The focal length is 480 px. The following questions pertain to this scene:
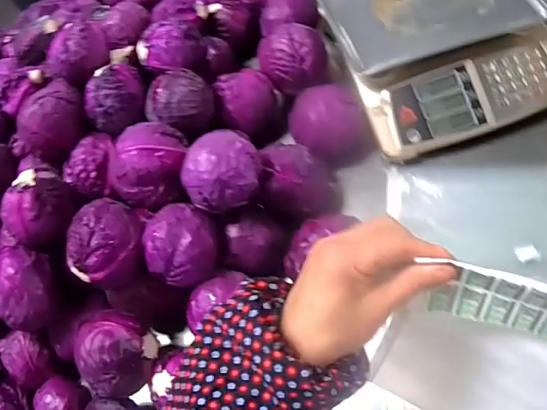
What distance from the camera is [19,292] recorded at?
1.954 ft

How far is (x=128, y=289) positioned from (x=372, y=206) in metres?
0.369

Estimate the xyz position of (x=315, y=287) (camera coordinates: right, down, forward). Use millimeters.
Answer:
(25, 49, 278)

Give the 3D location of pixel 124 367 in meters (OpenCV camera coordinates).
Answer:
(-0.201, 0.202, 0.568)

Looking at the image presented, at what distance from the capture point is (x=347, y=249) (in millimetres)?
276

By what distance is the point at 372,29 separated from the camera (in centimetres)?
70.0

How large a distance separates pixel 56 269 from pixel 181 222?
250mm

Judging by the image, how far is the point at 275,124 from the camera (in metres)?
0.785

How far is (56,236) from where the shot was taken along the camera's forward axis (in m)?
0.651

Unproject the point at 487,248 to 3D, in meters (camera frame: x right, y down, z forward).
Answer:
(0.281, 0.057, 0.580)

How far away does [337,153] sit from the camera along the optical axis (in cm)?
68.0

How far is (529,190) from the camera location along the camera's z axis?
2.029ft

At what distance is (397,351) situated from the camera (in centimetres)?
40.2

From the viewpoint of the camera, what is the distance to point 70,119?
664 millimetres

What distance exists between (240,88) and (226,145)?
0.194 meters
